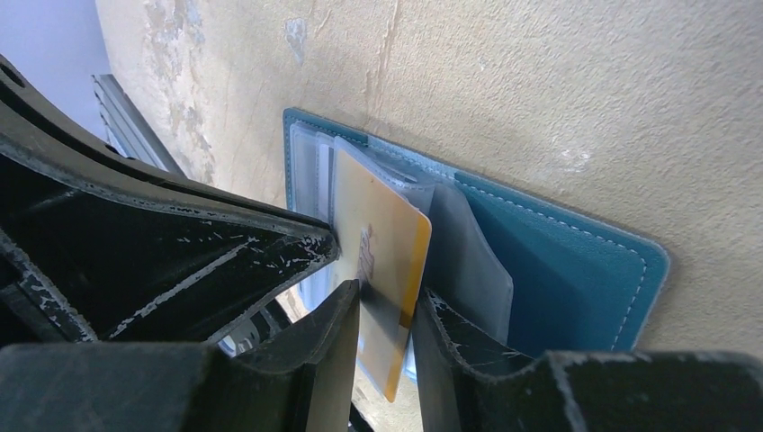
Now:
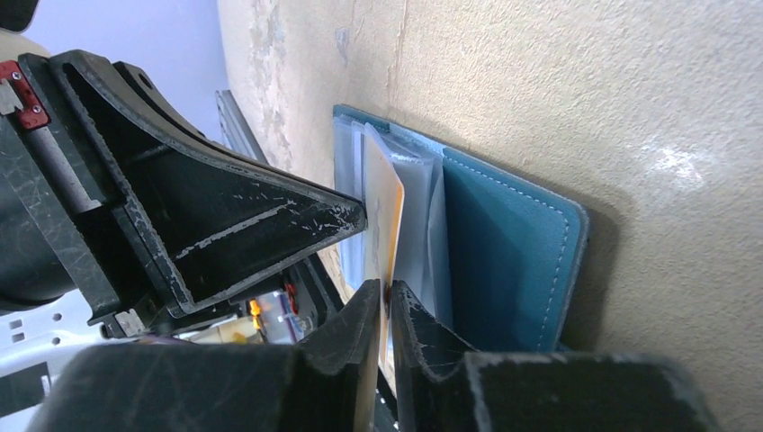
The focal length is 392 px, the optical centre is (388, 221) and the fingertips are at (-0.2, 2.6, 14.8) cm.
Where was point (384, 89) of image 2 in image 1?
[360, 96]
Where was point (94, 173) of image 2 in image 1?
out of view
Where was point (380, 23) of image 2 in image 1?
[356, 19]
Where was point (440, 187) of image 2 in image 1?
[463, 217]
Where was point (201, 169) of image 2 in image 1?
[132, 215]
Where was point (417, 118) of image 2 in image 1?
[410, 133]
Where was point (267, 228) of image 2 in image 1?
[224, 272]
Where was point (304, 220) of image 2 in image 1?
[269, 258]
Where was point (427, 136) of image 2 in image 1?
[424, 154]
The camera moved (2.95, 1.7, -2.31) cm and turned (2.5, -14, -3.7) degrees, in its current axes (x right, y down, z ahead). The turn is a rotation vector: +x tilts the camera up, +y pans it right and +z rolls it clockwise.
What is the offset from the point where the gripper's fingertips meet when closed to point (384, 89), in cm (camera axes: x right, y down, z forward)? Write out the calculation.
Match in image 1: (360, 96)
Lens distortion: small
Without the rotation = (360, 96) rotated by (-2.5, 14, 3.7) degrees = (464, 115)
Disparity in x = 464 − 384 = 80 px
Pixels from centre = 464 − 388 = 76 px
Depth = (focal length × move right − pixels from centre × move ahead) ÷ disparity = (392 × 2.95 − 76 × (-2.31)) ÷ 80 = (1156.4 − (-175.56)) ÷ 80 = 1331.96 ÷ 80 = 16.6 cm
Right of the camera = (x − centre x) × depth ÷ focal length = (384 − 388) × 16.6 ÷ 392 = -0.2 cm
Down from the camera = (y − centre y) × depth ÷ focal length = (89 − 221) × 16.6 ÷ 392 = -5.6 cm
From the fingertips = (right, down, depth) − fingertips = (-0.2, -5.6, 16.6) − (-0.2, 2.6, 14.8) = (0.0, -8.2, 1.8) cm
Between the fingers? no
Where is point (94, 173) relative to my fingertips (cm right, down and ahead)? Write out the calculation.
Match in image 1: out of view, so can't triangulate
Depth ≈ 12.8 cm
Right of the camera ≈ -9.8 cm
Down from the camera ≈ -1.6 cm
From the fingertips = (right, down, depth) − fingertips = (-9.8, -1.6, 12.8) − (-0.2, 2.6, 14.8) = (-9.6, -4.2, -2.0) cm
Between the fingers? no
